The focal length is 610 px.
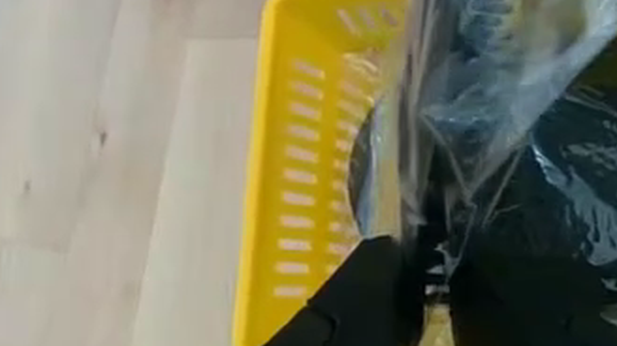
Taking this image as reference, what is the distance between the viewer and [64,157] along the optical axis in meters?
0.300

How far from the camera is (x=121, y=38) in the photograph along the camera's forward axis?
29.5cm

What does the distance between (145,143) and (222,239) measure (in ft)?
0.202

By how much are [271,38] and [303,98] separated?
2.2cm

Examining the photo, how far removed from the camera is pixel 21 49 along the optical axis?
1.079 feet

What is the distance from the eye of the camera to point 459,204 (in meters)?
0.091

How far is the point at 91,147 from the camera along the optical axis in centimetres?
29.3

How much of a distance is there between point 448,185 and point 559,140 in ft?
0.238

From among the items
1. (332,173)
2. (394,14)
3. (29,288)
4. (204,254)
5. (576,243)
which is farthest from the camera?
(29,288)

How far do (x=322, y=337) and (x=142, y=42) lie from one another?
0.247 meters

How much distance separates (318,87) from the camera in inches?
7.70

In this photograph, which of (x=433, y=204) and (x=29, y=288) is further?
(x=29, y=288)

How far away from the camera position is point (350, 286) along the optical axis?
81 millimetres

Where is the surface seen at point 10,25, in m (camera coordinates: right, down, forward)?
(-0.159, -0.080, 0.337)

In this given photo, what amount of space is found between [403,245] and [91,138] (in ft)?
0.763

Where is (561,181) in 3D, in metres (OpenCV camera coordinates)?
(0.063, 0.002, 0.147)

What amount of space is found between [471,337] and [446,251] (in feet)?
0.043

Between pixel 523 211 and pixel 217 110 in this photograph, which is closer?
pixel 523 211

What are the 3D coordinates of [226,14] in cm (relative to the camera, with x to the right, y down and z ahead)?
(-3.5, -6.9, 26.7)

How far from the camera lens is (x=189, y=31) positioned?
27.6 cm

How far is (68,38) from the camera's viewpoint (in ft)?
1.026

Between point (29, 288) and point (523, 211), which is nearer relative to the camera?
point (523, 211)

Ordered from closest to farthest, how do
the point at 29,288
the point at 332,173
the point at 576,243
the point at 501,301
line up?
the point at 501,301 → the point at 576,243 → the point at 332,173 → the point at 29,288
